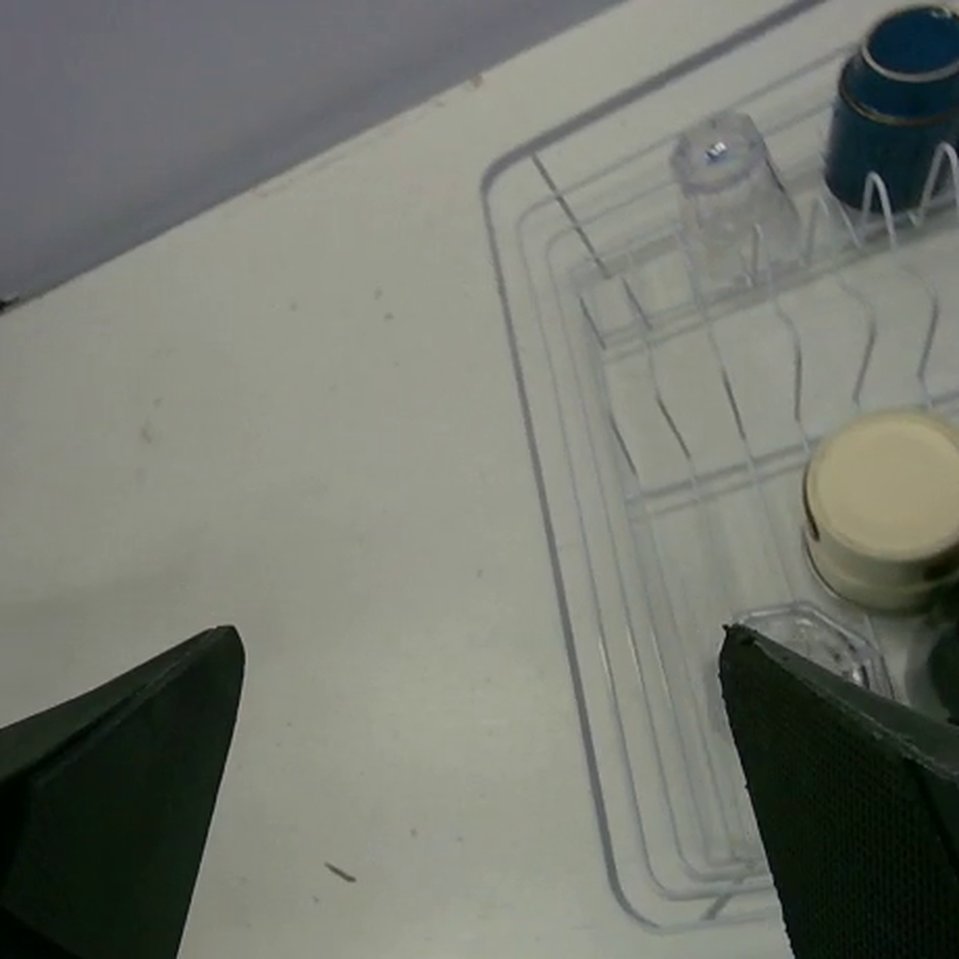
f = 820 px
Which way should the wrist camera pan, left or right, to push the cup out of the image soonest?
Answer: left
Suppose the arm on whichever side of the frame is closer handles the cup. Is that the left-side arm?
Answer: no
